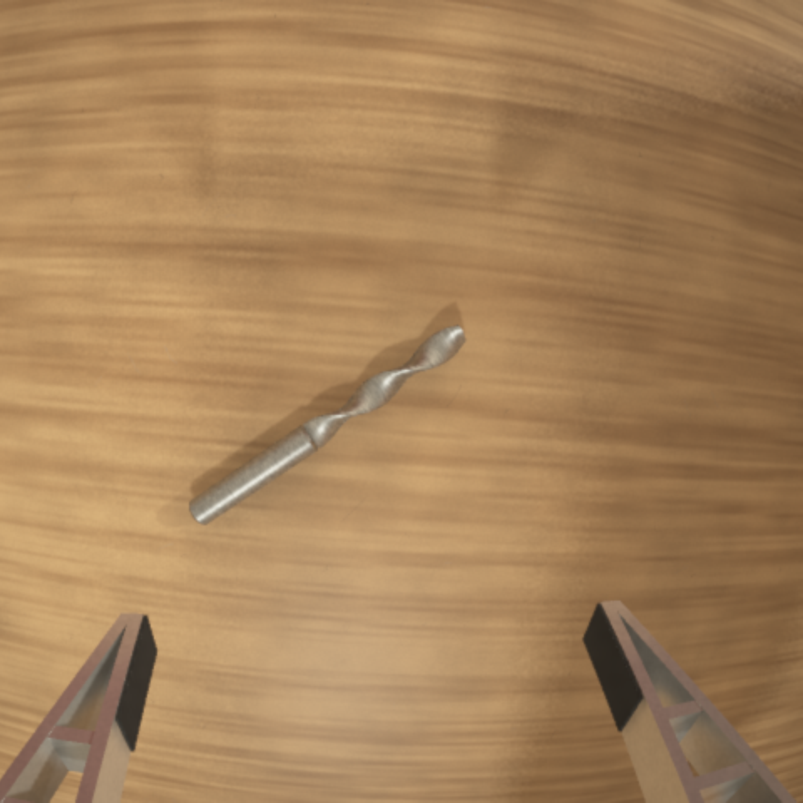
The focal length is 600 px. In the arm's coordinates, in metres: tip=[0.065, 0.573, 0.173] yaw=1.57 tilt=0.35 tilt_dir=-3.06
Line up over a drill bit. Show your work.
Drill bit: pixel (322, 429)
Going straight down, the gripper lands at: (357, 475)
Gap right in the image: about -0.012 m
Gap up in the image: about 0.018 m
Image right, in the arm's axes = (cos(yaw), sin(yaw)) = (cos(1.57), sin(1.57)) = (0.001, 1.000)
Image up, in the arm's axes = (-sin(yaw), cos(yaw)) = (-1.000, 0.001)
Move = gap right * image right + gap up * image up = -0.012 * (0.001, 1.000) + 0.018 * (-1.000, 0.001) = (-0.018, -0.012) m
New position = tip + move = (0.065, 0.573) + (-0.018, -0.012) = (0.047, 0.561) m
Length of the move = sqrt((-0.018)^2 + (-0.012)^2) = 0.022 m
Lined up before the move (within 0.02 m)? 0.022 >= 0.02, so no
